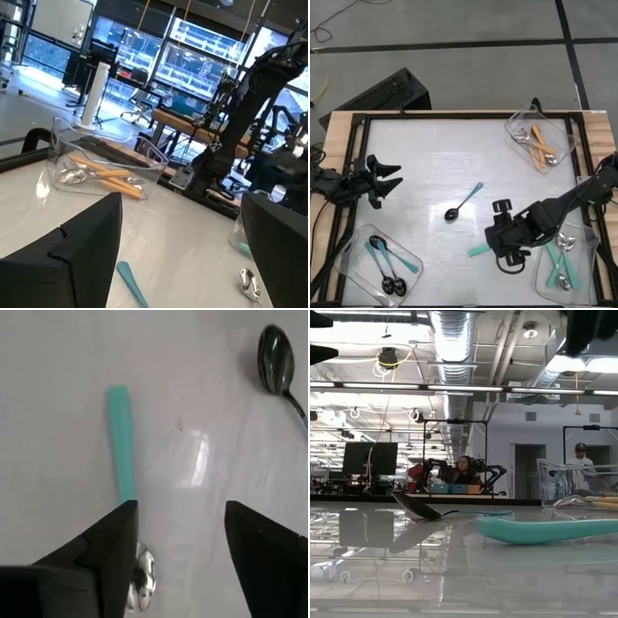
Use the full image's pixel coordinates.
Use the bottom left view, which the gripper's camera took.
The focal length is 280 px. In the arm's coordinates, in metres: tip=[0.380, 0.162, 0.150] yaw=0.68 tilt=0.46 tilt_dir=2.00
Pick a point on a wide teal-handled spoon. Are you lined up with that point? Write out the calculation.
Wide teal-handled spoon: at (123, 442)
Where the gripper would land: (147, 500)
Error right in the picture ≈ -0.022 m
Error up in the picture ≈ 0.051 m
Picture right, in the arm's axes = (cos(yaw), sin(yaw)) = (cos(0.68), sin(0.68)) = (0.778, 0.629)
Picture up, in the arm's axes = (-sin(yaw), cos(yaw)) = (-0.629, 0.778)
Move = error right × picture right + error up × picture up = -0.022 × (0.778, 0.629) + 0.051 × (-0.629, 0.778) = (-0.049, 0.026) m
Target = tip + move = (0.380, 0.162) + (-0.049, 0.026) = (0.331, 0.188) m
Length of the move = √((-0.049)² + 0.026²) = 0.055 m
Lined up (within 0.02 m)? 0.055 ≥ 0.02, so no
